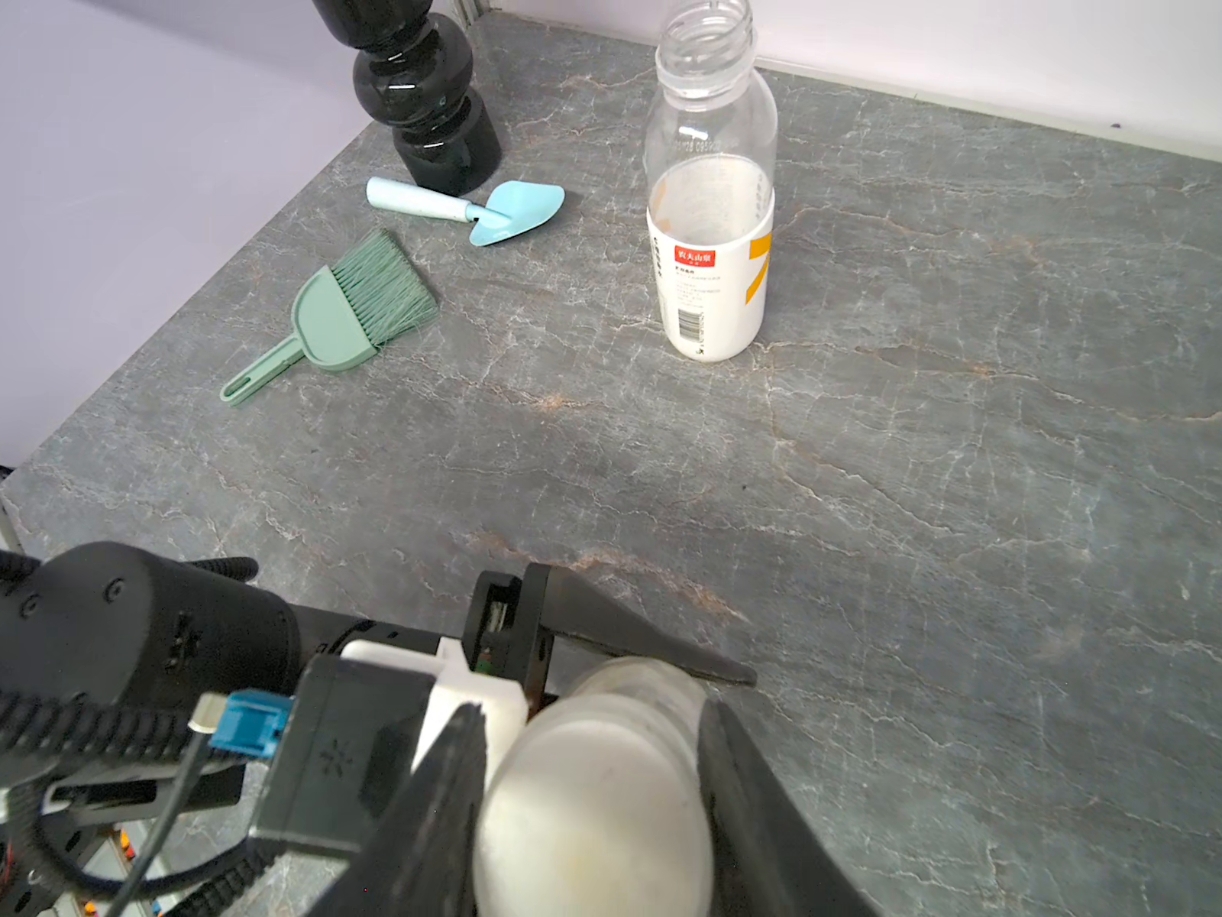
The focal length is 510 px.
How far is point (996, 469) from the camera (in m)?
0.283
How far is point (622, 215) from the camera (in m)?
0.431
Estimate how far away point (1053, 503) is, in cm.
27.1
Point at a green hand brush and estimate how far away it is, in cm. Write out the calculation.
Position in the image: (365, 297)
Edges: (224, 401), (412, 267)
Size in pixels = sqrt((412 - 224)^2 + (401 - 267)^2) = 231 px
Physical size ≈ 19.4 cm
Distance = focal length * physical size / size in pixels = 510 * 19.4 / 231 = 42.8 cm
